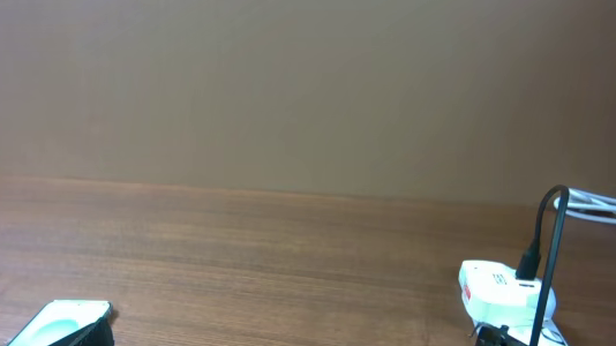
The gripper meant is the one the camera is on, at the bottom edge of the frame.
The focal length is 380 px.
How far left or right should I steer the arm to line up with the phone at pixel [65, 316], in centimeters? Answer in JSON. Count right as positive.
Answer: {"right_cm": -22}
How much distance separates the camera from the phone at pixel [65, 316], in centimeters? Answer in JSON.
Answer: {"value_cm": 36}
